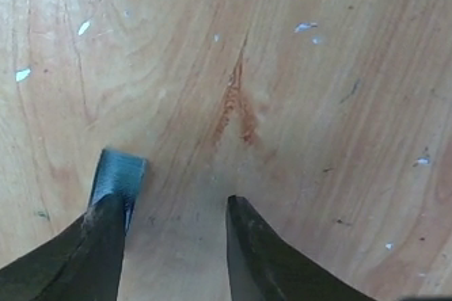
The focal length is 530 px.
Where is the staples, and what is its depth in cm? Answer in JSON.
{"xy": [124, 174], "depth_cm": 14.7}
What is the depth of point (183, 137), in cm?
14.2
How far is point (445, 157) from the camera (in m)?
0.142
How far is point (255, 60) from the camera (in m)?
0.131
